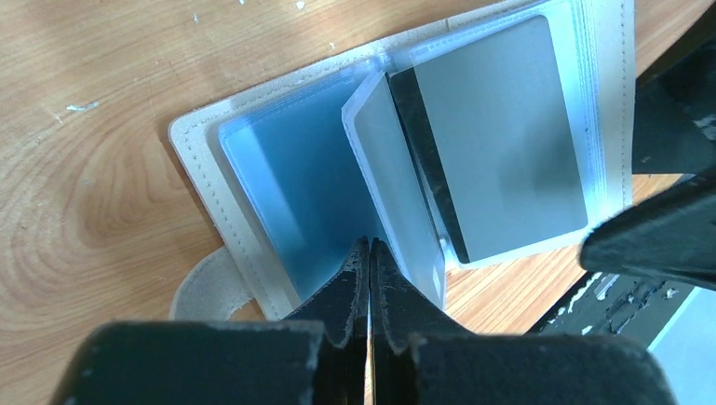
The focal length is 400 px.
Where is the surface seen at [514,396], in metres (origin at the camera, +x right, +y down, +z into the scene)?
(0.012, 0.015, 0.031)

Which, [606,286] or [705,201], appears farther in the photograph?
[606,286]

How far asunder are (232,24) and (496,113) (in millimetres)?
88

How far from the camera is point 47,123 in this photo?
10.3 cm

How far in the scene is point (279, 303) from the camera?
0.142 m

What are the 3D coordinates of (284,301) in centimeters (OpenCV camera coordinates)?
(-2.6, 3.5, 14.2)

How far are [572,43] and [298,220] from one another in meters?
0.107

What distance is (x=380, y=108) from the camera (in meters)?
0.128

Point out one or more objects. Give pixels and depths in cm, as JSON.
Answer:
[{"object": "card holder", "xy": [199, 135], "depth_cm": 11.8}]

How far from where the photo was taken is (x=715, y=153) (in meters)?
0.148

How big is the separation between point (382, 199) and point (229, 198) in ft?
0.154

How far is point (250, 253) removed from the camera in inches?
5.23

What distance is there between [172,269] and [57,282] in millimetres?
28

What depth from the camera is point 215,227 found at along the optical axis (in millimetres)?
129

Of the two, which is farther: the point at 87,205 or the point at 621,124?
the point at 621,124

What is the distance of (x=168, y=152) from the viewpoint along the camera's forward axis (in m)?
0.118

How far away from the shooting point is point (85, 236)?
0.367 ft
